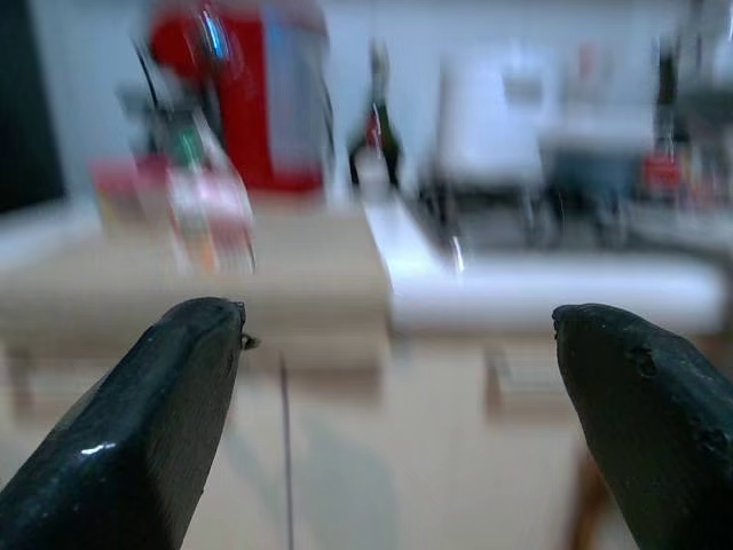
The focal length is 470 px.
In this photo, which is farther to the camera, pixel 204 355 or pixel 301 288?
pixel 301 288

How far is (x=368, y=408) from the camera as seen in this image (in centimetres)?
42.9

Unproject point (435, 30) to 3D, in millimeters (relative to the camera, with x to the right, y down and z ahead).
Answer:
(127, -442, 855)

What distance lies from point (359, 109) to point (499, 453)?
0.663 metres

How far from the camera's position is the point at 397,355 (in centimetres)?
41.1

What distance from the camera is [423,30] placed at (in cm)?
85.4

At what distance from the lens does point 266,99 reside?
667 mm

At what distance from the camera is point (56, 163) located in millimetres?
862

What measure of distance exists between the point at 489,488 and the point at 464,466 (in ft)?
0.121

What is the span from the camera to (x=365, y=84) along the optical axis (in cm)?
87.2

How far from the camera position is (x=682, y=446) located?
0.064 metres

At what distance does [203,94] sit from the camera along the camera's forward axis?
658 millimetres

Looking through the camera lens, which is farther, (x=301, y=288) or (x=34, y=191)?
(x=34, y=191)

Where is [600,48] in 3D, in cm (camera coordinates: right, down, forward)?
(44.1, -41.7, 87.2)

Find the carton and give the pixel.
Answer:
[207, 212]

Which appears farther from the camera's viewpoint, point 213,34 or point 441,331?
point 213,34

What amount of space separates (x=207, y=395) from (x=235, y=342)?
0.016 metres

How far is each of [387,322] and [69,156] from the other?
32.88 inches
